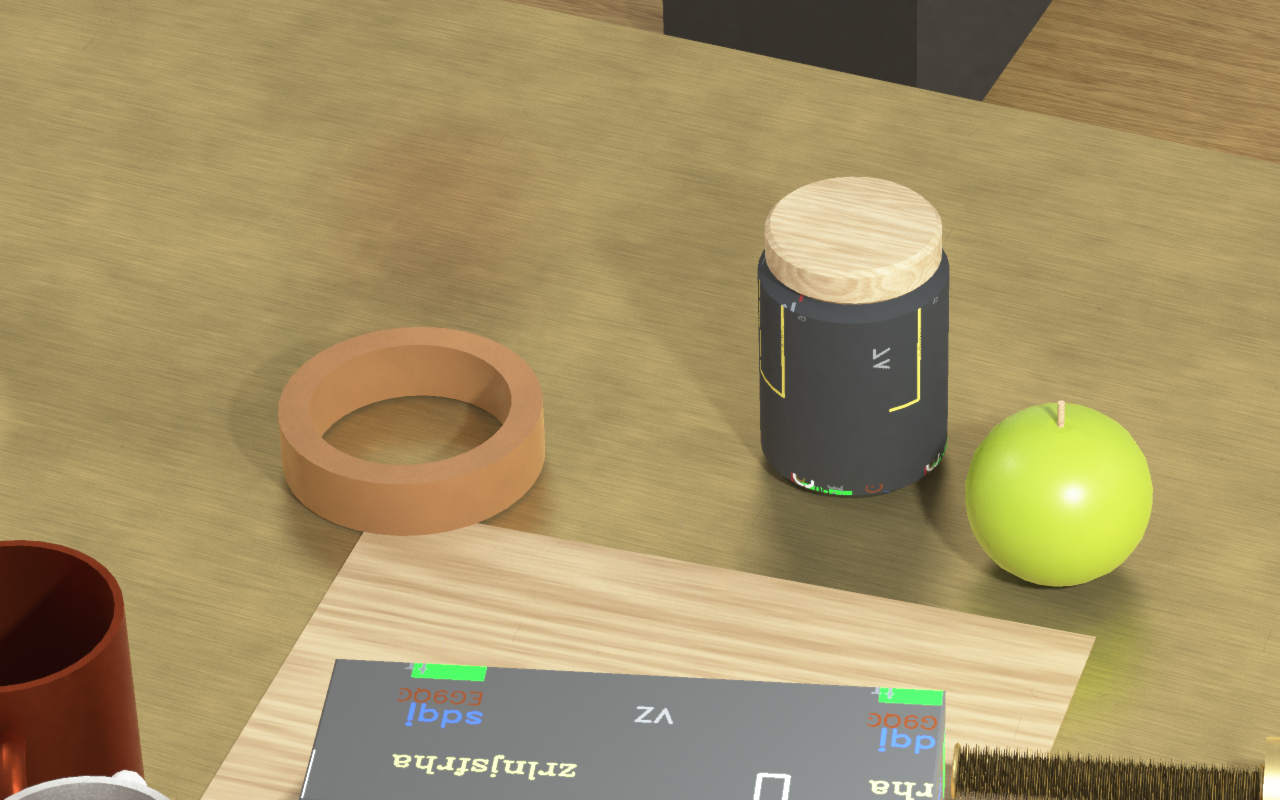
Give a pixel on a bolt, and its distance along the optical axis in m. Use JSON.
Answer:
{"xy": [1107, 777], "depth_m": 1.620}

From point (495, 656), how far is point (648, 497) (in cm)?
10.8

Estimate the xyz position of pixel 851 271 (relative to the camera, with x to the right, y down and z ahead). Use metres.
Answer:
(0.076, -0.046, 1.728)

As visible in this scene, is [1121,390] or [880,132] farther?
[880,132]

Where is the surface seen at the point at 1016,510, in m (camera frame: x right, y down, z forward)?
(0.134, 0.039, 1.709)

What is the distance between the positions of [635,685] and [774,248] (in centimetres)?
39.8

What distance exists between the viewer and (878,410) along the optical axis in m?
1.760

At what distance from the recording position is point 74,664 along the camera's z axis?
5.092 feet

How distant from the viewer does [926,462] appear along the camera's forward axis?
70.37 inches

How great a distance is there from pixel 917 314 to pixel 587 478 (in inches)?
5.83

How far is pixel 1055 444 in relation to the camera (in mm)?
1712

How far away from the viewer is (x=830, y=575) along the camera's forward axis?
175.4cm

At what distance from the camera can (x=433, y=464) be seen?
1.773m

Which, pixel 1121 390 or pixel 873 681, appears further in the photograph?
pixel 1121 390

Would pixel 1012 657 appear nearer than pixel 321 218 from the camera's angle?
Yes

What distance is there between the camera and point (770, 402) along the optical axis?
1781mm

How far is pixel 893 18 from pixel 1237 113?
30.7 cm

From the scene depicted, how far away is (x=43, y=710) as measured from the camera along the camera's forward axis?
5.087ft
